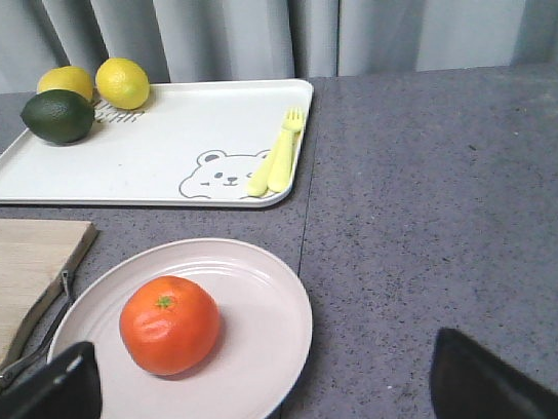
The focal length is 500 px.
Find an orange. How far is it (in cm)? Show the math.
Position in the image: (169, 322)
Edges: (134, 360), (203, 291)
Size in pixels = sqrt((203 - 134)**2 + (360 - 291)**2) = 98 px
Real size ~ 6.8 cm
Distance from the camera = focal length * real size / size in pixels = 500 * 6.8 / 98 = 34.7 cm
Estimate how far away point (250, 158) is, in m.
0.579
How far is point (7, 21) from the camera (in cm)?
73.4
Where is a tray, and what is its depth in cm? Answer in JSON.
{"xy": [204, 132], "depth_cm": 63.7}
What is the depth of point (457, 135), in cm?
56.6
